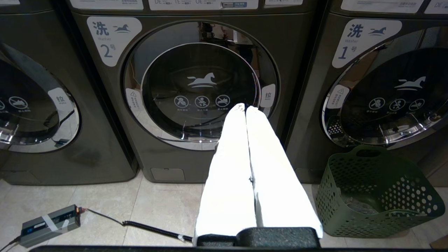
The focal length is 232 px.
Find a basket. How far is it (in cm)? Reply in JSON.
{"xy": [378, 196], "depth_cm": 111.9}
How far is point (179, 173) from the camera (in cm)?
113.0
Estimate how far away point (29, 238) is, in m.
0.967
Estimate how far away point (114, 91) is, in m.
0.773
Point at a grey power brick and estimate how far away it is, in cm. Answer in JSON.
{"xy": [49, 226], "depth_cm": 100.6}
